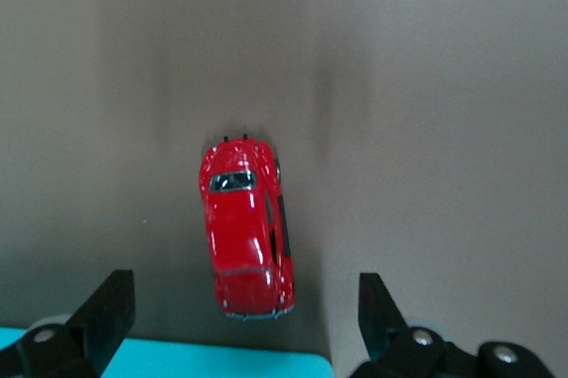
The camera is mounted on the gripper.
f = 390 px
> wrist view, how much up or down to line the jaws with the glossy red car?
4 cm up.
